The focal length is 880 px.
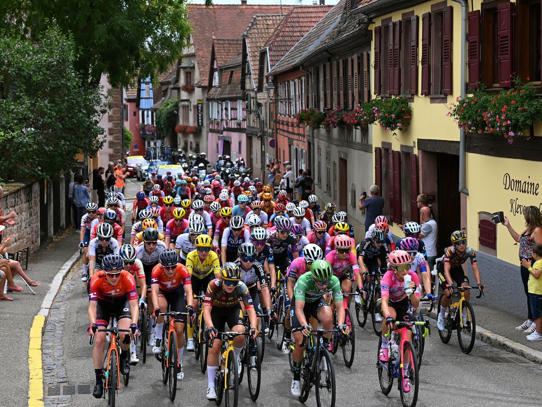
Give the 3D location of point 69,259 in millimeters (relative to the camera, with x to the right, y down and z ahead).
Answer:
(-5150, 1425, 22540)

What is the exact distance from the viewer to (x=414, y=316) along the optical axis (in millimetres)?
10334

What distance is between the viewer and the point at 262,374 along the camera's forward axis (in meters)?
11.2

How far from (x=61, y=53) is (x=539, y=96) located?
49.4 ft

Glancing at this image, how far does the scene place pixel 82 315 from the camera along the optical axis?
15434mm

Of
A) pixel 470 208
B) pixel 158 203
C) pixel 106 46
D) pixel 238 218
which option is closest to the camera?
pixel 238 218

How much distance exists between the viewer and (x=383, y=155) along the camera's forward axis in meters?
23.5

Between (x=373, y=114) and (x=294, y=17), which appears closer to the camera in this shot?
(x=373, y=114)

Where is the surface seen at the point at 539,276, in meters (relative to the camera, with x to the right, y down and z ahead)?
(3.77, 1.02, 12.32)

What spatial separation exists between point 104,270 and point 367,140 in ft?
53.7

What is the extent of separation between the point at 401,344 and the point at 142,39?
2157 centimetres

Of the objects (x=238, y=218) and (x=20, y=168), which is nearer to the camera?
(x=238, y=218)

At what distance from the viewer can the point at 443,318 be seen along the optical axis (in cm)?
1275

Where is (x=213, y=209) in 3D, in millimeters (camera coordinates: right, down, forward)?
(-1127, 113, 17357)

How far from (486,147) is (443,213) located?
394cm

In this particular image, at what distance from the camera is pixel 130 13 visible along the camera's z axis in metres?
28.5

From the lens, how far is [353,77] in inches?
1078

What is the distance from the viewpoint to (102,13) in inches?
1116

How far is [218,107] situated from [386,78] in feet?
168

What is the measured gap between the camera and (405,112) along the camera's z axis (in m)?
20.5

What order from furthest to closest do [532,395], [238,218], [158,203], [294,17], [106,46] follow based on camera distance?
[294,17]
[106,46]
[158,203]
[238,218]
[532,395]

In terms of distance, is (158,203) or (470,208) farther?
(158,203)

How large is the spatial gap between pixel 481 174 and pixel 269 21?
45.6 meters
